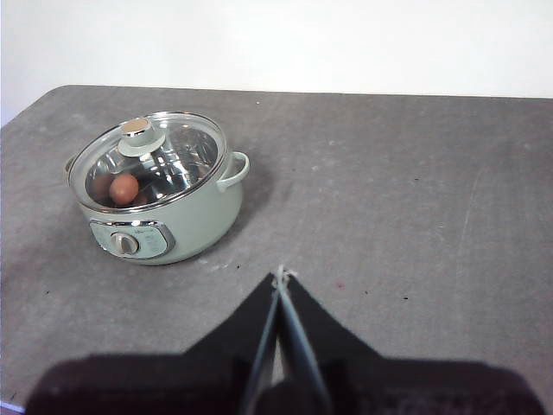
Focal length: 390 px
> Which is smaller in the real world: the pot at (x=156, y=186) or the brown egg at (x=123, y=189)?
The brown egg
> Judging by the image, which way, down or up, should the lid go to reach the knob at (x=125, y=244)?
Down
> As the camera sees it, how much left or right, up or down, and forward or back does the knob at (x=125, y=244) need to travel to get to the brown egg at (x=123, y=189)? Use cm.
Left 3.9 cm / up 7.9 cm / forward 8.9 cm
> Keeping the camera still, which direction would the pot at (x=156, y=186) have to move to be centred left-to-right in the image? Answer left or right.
Right
